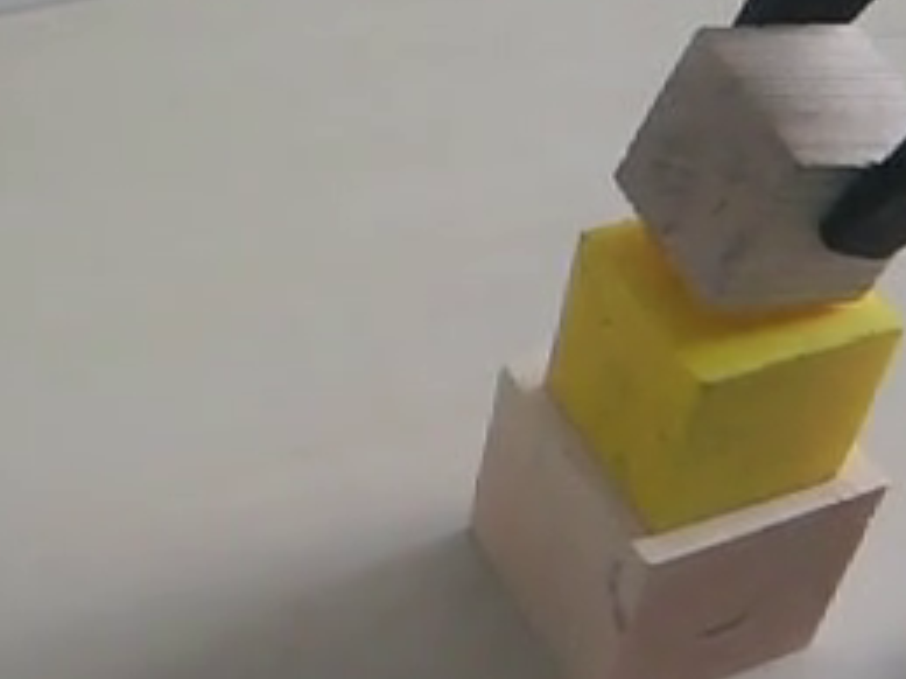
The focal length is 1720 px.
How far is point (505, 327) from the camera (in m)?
0.621
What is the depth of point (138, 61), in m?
0.721
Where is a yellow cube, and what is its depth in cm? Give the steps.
Pixel: (715, 414)
Endpoints: (555, 347), (856, 439)
Span in pixels = sqrt((856 - 555)**2 + (439 - 347)**2) = 315 px
Actual span ~ 8.2 cm
Depth = focal length * actual span / span in pixels = 1720 * 8.2 / 315 = 44.8 cm
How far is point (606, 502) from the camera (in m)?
0.465
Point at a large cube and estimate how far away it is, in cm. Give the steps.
Pixel: (652, 617)
Endpoints: (472, 519), (823, 614)
Span in pixels = sqrt((823 - 472)**2 + (614 - 519)**2) = 364 px
Actual span ~ 10.8 cm
Depth = focal length * actual span / span in pixels = 1720 * 10.8 / 364 = 51.0 cm
